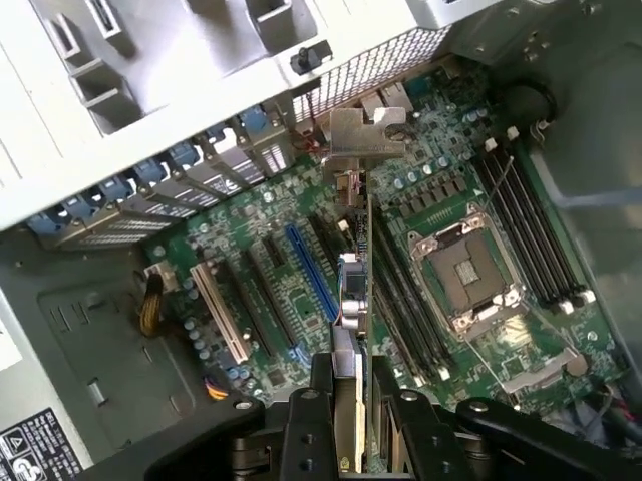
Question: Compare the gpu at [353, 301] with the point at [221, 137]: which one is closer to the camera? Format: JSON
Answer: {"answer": "gpu at [353, 301]"}

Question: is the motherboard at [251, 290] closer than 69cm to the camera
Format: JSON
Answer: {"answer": true}

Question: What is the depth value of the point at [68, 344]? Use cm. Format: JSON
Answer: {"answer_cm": 20.3}

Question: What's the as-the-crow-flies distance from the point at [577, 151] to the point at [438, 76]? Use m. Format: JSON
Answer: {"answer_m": 0.120}

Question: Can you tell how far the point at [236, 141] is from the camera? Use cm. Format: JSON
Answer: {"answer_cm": 21.7}

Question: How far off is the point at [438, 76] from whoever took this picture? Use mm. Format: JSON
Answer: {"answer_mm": 323}

